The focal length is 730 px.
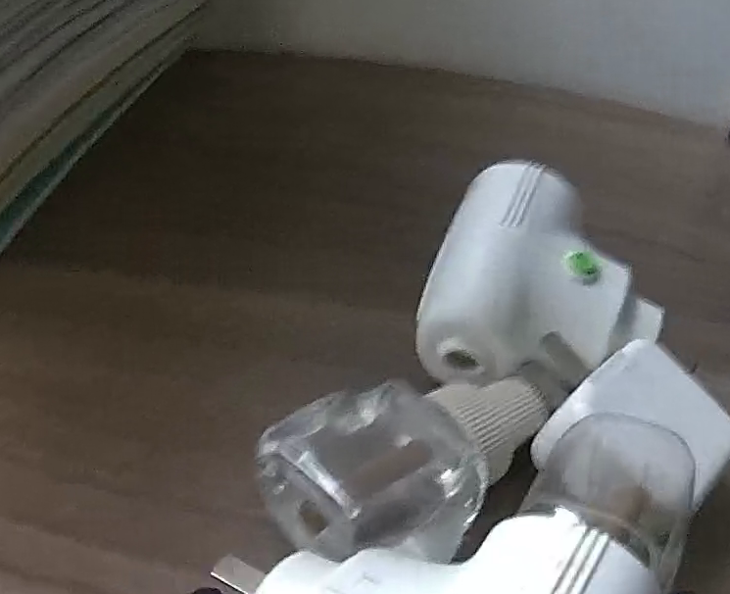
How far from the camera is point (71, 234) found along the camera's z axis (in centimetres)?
28.0

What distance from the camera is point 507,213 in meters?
0.20

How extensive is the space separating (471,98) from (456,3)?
0.07 metres

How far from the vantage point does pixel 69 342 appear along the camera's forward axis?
8.95 inches

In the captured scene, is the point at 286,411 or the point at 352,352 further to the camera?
the point at 352,352

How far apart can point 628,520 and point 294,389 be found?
119 mm

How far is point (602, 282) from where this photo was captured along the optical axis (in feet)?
0.62

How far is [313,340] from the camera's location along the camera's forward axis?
22.9cm

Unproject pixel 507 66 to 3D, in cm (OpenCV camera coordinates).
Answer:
(8.5, -14.8, 44.2)

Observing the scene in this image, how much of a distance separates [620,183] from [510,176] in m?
0.15

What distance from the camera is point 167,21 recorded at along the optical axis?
1.271 ft

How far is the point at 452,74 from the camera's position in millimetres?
438

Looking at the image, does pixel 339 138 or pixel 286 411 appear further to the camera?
pixel 339 138

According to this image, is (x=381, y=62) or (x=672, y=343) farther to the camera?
(x=381, y=62)

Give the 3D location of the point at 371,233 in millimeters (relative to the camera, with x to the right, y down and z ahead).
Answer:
(2, -24, 282)

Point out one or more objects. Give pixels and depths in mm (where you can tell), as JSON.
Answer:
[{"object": "small white charger", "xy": [643, 407]}, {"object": "counter", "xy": [61, 353], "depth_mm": 223}, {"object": "clear plug", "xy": [369, 466]}]

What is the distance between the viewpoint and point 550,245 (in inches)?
7.59

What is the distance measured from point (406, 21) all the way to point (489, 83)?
6.9 cm
